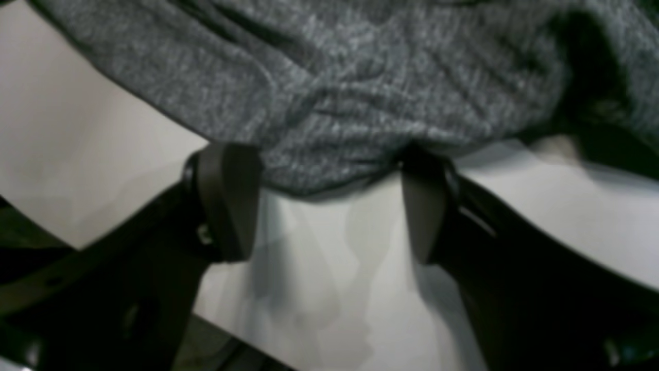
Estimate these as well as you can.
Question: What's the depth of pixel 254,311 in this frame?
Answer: About 5.1 inches

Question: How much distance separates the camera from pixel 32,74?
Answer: About 5.7 inches

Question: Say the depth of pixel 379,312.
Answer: About 4.8 inches

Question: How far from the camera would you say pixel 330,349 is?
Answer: About 4.9 inches

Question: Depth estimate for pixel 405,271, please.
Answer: About 4.8 inches

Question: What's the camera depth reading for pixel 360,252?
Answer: About 4.9 inches

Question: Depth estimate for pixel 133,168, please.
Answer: About 5.4 inches

